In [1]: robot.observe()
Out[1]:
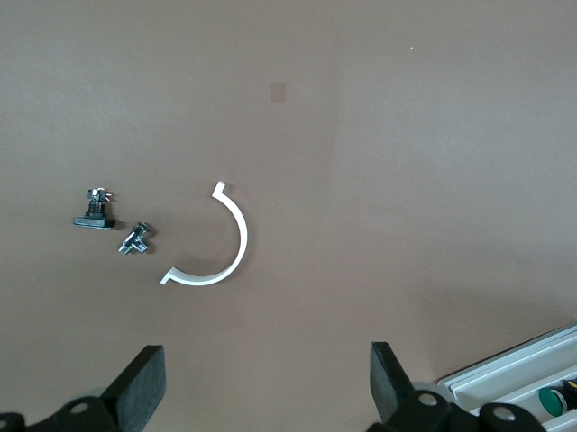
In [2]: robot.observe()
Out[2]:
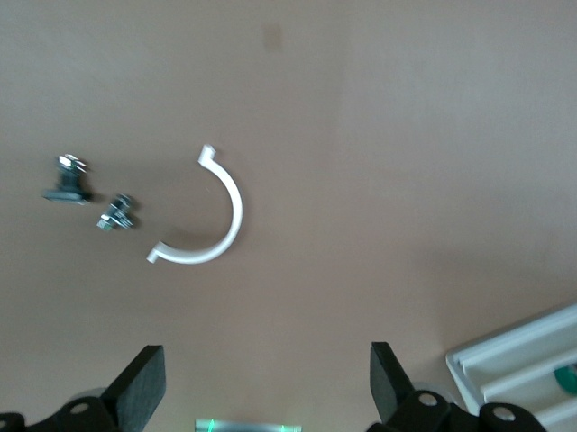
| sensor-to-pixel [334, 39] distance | 45.3 centimetres |
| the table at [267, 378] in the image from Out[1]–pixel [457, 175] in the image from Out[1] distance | 47.1 centimetres |
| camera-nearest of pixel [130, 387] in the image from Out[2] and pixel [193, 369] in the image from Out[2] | pixel [130, 387] in the image from Out[2] |
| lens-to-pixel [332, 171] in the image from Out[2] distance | 50.1 centimetres |
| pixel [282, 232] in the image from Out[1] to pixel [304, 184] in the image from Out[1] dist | 8.7 centimetres |
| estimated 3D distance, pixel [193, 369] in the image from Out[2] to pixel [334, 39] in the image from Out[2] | 56.0 centimetres |
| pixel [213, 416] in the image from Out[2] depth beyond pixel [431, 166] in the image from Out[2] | 12.4 centimetres |
